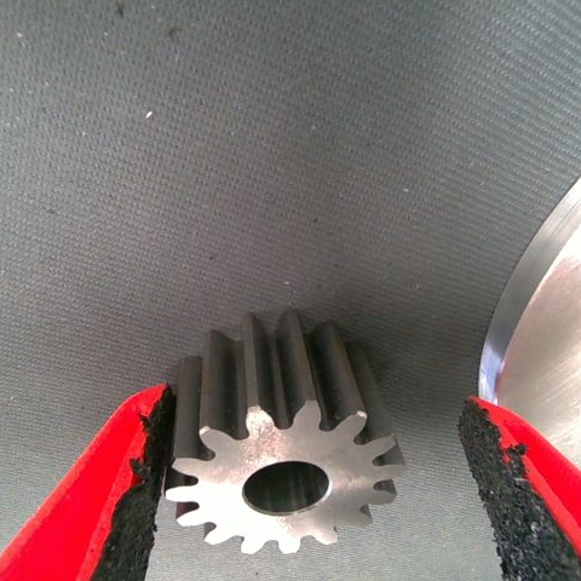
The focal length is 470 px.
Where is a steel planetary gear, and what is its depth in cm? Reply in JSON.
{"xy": [285, 444], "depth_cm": 7.9}
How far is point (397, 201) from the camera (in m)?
0.08
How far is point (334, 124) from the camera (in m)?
0.07
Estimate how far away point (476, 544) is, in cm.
14.7
